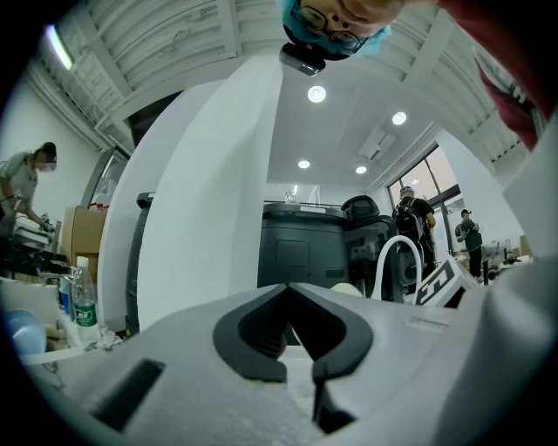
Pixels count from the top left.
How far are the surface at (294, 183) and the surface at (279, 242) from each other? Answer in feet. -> 22.3
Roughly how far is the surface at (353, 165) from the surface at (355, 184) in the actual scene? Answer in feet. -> 4.5
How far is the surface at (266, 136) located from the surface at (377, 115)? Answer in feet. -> 18.7
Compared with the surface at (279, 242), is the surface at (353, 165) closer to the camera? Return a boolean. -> false
